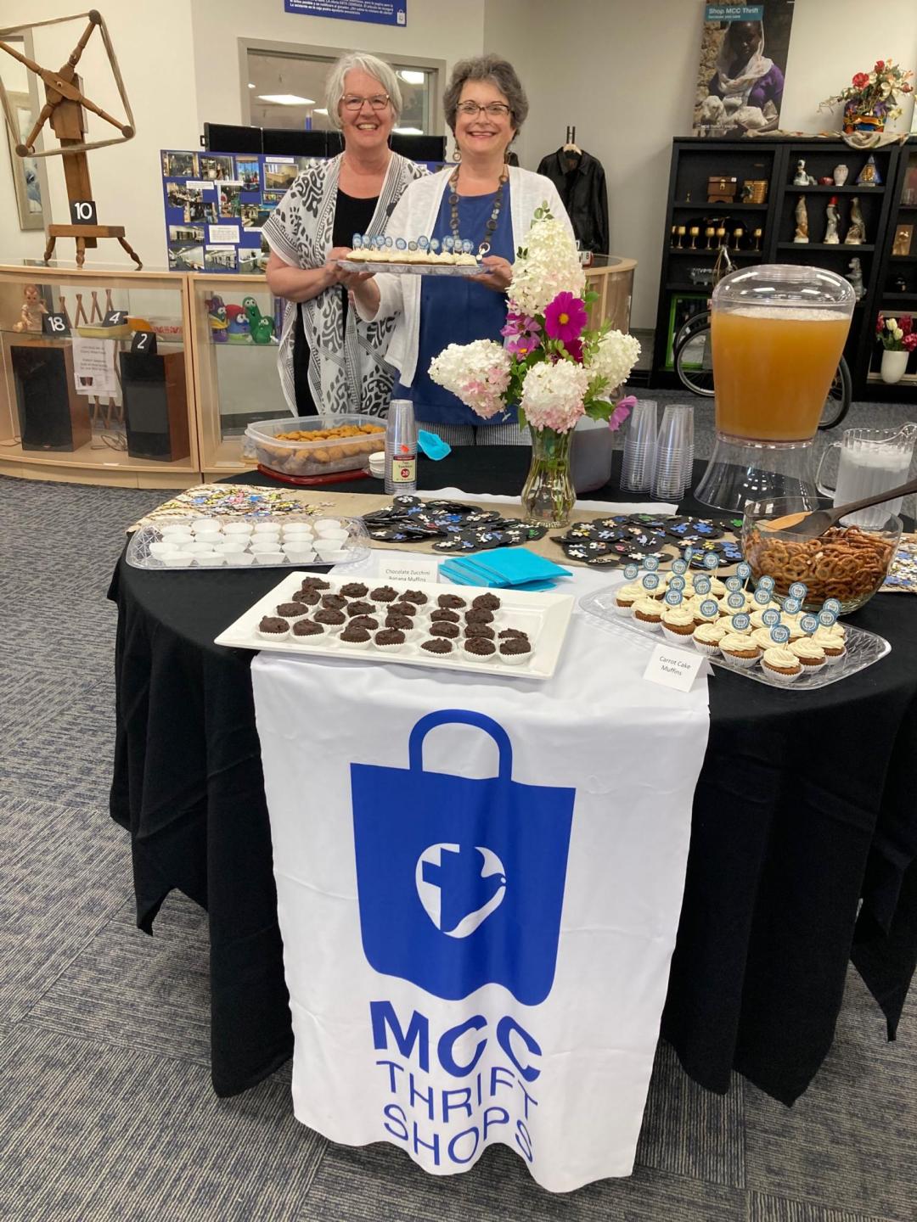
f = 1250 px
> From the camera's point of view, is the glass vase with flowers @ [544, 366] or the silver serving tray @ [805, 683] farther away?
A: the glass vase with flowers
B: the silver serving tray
A
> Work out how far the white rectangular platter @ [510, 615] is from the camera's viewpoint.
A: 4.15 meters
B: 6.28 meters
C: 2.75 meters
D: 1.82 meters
D
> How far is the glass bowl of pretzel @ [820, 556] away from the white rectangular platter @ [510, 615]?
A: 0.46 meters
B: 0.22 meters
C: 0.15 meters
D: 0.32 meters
A
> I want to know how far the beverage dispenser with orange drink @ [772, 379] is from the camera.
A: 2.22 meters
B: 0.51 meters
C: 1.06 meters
A
